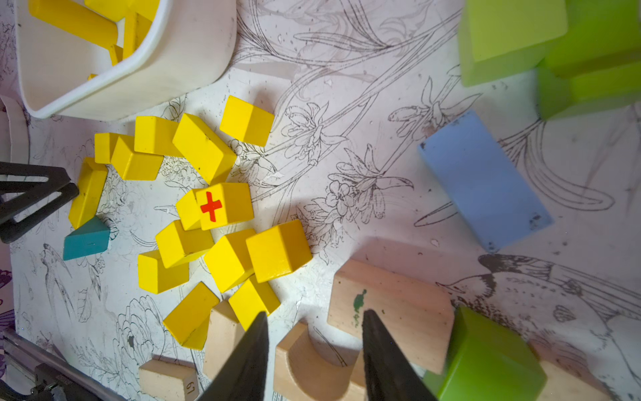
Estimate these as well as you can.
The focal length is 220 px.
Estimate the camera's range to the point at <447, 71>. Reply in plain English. Somewhere near 12.6 cm.
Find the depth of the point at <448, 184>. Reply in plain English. Estimated at 11.5 cm.
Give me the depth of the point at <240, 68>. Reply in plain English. About 18.9 cm from the camera.
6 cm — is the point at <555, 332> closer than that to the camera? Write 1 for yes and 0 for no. 0
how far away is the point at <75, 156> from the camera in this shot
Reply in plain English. Around 32.4 cm.
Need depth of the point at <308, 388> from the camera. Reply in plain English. Its depth is about 14.0 cm.
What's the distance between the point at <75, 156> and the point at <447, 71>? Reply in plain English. Close to 46.3 cm.
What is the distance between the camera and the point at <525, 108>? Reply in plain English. Its depth is about 11.3 cm.
